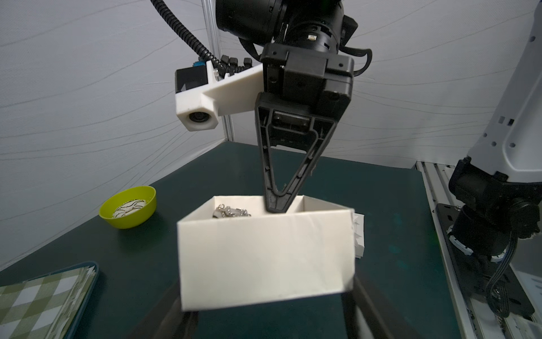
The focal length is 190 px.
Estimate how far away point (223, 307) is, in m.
0.07
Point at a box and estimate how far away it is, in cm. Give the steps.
Location: (266, 257)
Endpoints: (178, 254), (352, 244)
Apparent size = sqrt((352 - 178)^2 + (254 - 244)^2) = 174 px
Actual size ≈ 6.3 cm
Depth = focal length * actual size / apparent size = 190 * 6.3 / 174 = 6.9 cm
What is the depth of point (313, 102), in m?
0.14
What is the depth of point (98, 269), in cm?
33.7
